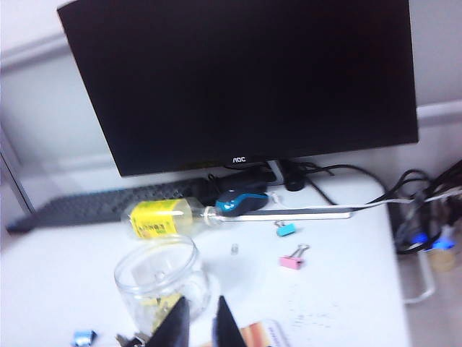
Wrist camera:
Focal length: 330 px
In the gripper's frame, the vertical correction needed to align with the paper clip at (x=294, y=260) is 22.5 centimeters down.
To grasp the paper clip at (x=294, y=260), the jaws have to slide right.
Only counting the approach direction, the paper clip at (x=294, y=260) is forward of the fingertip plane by 23.0 centimeters.
